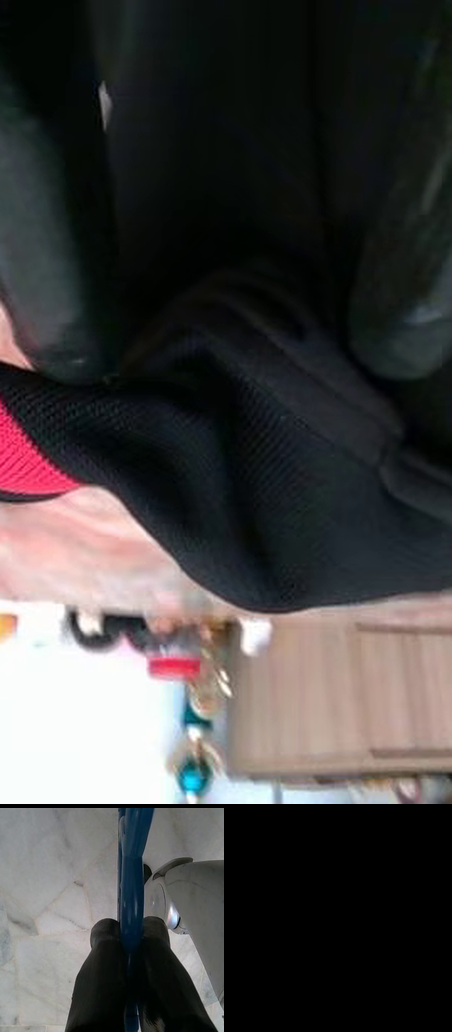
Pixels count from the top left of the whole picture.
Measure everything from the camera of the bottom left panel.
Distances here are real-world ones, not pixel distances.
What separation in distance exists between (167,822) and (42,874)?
0.413 m

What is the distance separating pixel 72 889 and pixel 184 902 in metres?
0.468

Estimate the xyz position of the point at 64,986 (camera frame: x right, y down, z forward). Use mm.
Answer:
(-180, 254, 710)

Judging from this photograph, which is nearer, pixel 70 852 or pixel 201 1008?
pixel 201 1008

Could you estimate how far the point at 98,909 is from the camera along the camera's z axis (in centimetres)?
62.2

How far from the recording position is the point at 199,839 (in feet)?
1.824

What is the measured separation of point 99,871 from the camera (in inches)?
23.24

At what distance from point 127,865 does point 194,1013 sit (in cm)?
6.0

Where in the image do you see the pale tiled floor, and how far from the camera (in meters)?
(18, 901), 0.628 meters

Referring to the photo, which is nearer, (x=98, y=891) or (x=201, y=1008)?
(x=201, y=1008)

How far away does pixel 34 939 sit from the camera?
2.168 feet

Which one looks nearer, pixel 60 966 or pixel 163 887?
pixel 163 887

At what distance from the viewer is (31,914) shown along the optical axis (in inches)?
25.07

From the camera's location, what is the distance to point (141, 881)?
0.068m

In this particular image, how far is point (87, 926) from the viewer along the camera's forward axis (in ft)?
2.093

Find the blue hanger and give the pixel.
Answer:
(131, 869)

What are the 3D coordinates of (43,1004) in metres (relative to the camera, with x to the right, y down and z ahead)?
(-0.270, 0.332, 0.737)

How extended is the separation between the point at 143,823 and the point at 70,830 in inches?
22.48

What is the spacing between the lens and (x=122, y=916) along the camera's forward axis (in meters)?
0.073
